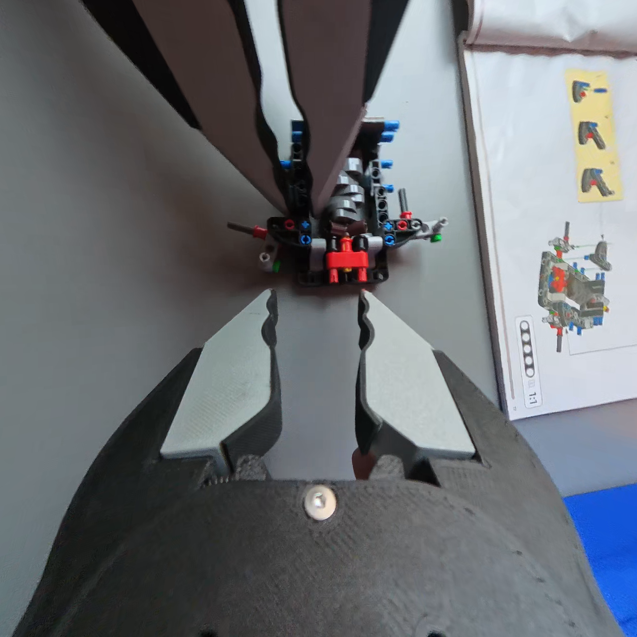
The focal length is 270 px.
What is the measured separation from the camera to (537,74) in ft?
0.637

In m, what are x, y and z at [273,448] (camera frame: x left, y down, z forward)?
(0.027, 0.079, 0.162)

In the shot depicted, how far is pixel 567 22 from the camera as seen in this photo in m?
0.188

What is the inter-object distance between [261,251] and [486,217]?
15.5cm

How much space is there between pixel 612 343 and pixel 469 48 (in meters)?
0.235

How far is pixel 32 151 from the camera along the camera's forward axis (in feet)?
0.489

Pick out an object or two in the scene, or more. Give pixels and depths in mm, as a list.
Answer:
- booklet [551, 241]: 192 mm
- assembly [344, 241]: 148 mm

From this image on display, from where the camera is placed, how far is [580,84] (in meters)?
0.199

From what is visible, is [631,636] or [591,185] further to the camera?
[591,185]

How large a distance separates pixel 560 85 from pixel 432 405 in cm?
27.3

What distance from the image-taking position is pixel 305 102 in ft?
0.308

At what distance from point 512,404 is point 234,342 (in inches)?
7.53

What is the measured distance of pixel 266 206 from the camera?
0.167 m

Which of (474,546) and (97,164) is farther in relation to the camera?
(97,164)

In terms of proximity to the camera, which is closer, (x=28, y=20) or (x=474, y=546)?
(x=474, y=546)

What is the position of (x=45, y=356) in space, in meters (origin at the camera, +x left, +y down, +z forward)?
(0.149, 0.021, 0.146)

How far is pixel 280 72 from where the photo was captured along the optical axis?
0.562 ft

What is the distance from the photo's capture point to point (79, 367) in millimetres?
148
